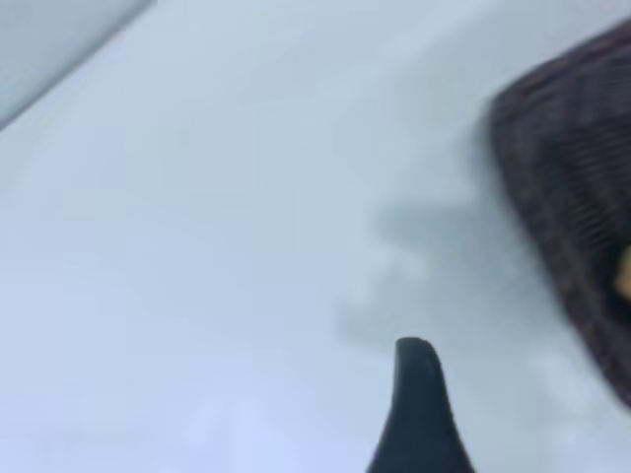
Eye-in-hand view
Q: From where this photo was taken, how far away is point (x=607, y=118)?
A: approximately 40.1 centimeters
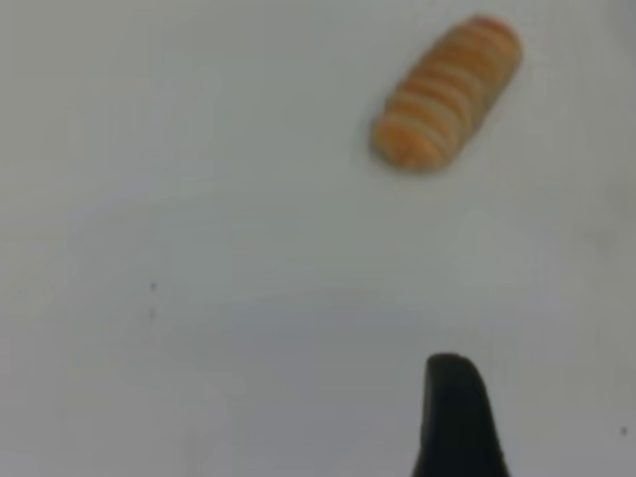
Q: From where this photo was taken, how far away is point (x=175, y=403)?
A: approximately 46.7 centimeters
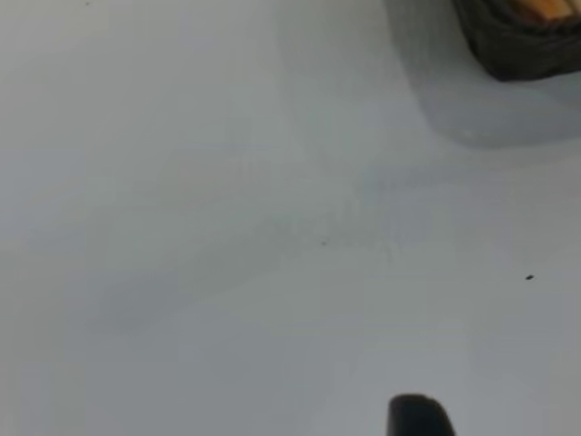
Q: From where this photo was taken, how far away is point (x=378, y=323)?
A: approximately 45.0 centimeters
